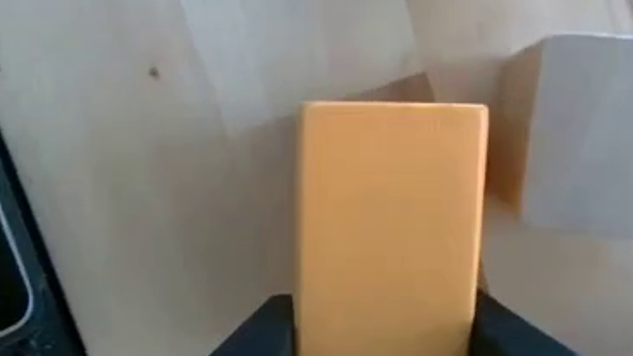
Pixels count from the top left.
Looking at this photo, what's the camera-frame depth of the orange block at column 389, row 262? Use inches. 3 inches
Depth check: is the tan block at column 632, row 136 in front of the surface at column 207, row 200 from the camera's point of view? yes
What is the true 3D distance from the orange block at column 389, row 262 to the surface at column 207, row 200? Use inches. 2 inches
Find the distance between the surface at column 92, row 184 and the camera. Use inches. 5 inches
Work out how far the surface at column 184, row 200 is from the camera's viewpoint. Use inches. 5 inches
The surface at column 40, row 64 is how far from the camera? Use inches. 5 inches
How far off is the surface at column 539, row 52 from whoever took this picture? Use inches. 3 inches
